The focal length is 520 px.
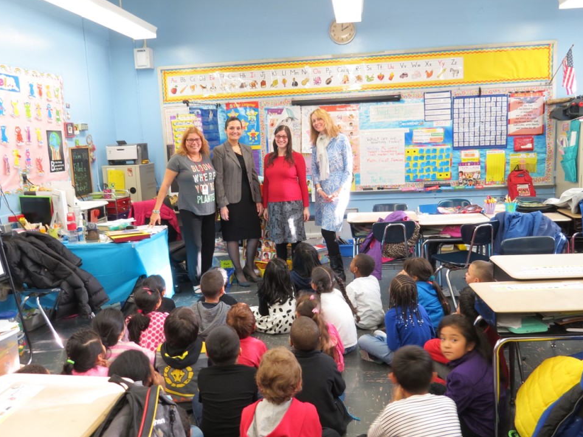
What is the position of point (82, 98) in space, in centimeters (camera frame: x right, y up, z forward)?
(-241, 139, 602)

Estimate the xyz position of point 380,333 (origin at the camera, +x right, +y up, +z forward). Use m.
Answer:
(0.57, -0.73, 3.31)

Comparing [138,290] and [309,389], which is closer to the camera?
[309,389]

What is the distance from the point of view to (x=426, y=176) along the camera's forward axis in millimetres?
6370

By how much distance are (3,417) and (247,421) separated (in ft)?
3.28

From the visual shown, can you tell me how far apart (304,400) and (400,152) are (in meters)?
4.58

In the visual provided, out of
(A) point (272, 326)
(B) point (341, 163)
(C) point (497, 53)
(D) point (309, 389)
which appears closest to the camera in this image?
(D) point (309, 389)

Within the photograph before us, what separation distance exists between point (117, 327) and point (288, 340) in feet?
4.40

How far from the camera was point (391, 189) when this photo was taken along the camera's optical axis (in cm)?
644

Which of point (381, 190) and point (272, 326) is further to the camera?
point (381, 190)

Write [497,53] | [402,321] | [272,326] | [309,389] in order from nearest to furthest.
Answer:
[309,389] → [402,321] → [272,326] → [497,53]

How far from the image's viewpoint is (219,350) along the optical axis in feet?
7.39

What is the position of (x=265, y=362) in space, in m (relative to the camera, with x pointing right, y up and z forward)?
(-0.10, -0.54, 1.97)

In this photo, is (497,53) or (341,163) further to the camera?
(497,53)

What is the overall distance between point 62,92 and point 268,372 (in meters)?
4.76

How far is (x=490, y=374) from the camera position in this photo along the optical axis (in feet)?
7.63

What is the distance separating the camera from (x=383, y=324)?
3830 mm

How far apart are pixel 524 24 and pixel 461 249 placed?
283 centimetres

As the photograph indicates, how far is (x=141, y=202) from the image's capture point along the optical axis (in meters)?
5.36

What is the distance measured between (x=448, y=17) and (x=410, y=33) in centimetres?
47

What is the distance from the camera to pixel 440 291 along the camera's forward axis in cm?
335

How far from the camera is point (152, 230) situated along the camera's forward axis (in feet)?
14.2

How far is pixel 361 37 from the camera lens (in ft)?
20.6
